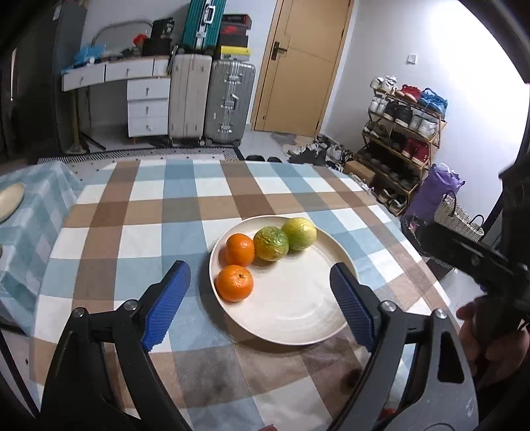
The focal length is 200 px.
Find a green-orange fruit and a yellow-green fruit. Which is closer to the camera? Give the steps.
Green-orange fruit: at (271, 244), depth ≈ 24.8 cm
Yellow-green fruit: at (299, 233), depth ≈ 27.4 cm
Compare the depths: 24.8 < 27.4
Answer: green-orange fruit
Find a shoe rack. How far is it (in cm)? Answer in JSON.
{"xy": [404, 133], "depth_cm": 129.2}
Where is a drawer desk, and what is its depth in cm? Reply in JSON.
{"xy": [146, 99], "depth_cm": 121.8}
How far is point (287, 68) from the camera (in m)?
1.832
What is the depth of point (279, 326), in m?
0.203
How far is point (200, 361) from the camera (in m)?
0.156
